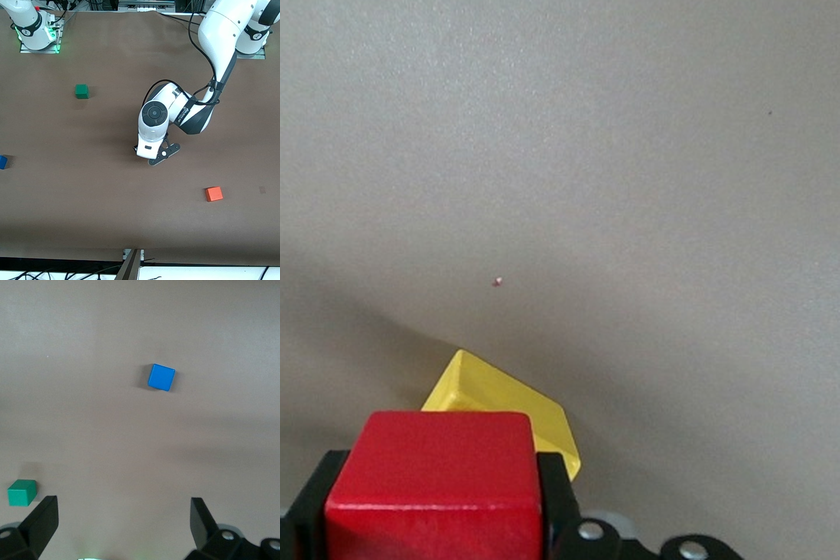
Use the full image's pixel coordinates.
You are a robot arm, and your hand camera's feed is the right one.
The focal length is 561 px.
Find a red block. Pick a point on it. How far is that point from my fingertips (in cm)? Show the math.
Where the fingertips would meet: pixel (442, 482), depth ≈ 16.4 cm
Red block: pixel (429, 510), depth ≈ 12.3 cm
Ahead = object depth - fingertip depth = 12.3 - 16.4 = -4.1 cm
Right of the fingertips ≈ 0.0 cm
Down from the fingertips ≈ -0.9 cm
Distance = √(ahead² + right² + down²) = √((-4.1)² + 0.0² + (-0.9)²) = 4.2 cm
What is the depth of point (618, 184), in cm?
21.2
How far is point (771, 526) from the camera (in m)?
0.232
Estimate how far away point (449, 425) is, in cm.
15.9
